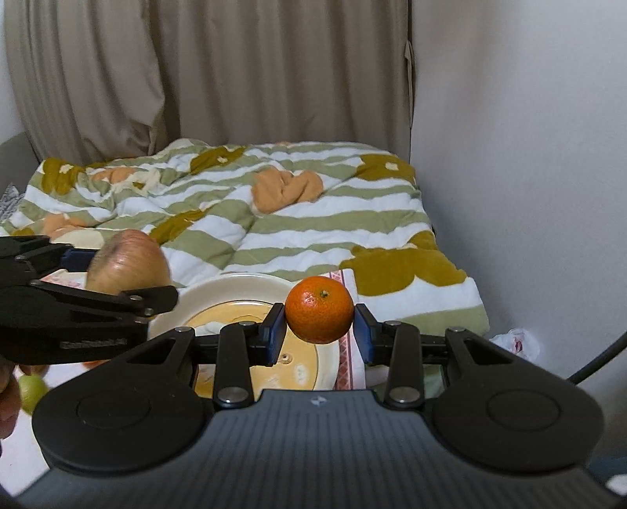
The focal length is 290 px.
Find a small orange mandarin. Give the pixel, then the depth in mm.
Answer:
[319, 309], 129 mm

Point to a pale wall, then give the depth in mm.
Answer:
(529, 157), 490 mm

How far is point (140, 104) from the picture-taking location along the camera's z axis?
3.374 ft

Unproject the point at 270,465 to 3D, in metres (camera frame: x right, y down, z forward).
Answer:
(-0.008, 0.037, 0.038)

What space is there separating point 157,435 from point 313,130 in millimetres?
1400

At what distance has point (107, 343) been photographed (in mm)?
108

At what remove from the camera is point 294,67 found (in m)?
1.110

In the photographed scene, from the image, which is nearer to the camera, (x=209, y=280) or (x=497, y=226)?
(x=209, y=280)

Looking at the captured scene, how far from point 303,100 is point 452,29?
2.430 ft

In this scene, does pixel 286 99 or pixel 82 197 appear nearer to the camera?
pixel 82 197

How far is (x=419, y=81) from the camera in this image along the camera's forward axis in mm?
991

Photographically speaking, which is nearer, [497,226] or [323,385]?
[323,385]

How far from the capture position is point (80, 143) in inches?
43.98

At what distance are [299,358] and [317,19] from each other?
1253 millimetres

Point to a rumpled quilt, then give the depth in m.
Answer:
(274, 223), 0.781 m

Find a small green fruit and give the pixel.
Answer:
(32,388)

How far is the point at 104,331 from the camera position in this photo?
0.351ft

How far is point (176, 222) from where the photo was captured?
2.433 ft

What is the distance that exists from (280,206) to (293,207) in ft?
0.125

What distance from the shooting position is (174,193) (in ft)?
2.999

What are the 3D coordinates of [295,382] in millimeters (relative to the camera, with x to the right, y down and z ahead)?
(-20, 131, 248)
